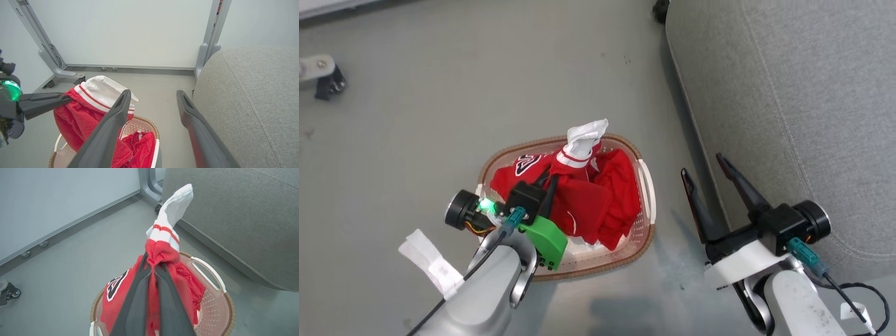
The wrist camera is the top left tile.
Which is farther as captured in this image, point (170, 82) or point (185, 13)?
point (170, 82)

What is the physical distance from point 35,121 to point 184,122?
82.9 centimetres

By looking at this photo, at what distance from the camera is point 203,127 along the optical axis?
0.230 ft

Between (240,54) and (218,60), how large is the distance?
0.173 feet

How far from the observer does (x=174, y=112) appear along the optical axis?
22.52 inches

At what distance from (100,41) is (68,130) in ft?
1.970

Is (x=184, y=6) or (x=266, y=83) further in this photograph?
(x=184, y=6)

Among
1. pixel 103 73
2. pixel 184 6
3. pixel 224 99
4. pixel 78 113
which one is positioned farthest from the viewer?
pixel 103 73

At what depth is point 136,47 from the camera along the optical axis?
26.65 inches

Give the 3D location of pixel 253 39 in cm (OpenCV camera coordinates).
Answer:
(52.4, -22.6, 55.2)

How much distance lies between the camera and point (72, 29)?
2.142 ft

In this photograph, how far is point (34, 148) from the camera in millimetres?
483

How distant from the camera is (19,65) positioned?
0.546 metres

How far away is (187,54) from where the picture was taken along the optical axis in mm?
664

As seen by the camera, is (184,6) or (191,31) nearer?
(184,6)

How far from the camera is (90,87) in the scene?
8.34 inches

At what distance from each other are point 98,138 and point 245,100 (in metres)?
0.265

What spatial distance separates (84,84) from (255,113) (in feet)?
1.004

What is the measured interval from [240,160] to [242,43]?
61.9 centimetres

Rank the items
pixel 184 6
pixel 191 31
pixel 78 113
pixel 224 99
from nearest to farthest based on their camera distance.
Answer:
pixel 78 113
pixel 224 99
pixel 184 6
pixel 191 31

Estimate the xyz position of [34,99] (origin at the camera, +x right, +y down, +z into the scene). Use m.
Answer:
(-0.187, 0.024, 0.180)

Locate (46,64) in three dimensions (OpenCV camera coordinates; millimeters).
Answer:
(-625, -122, 681)

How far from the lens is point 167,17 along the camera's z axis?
54.9 cm
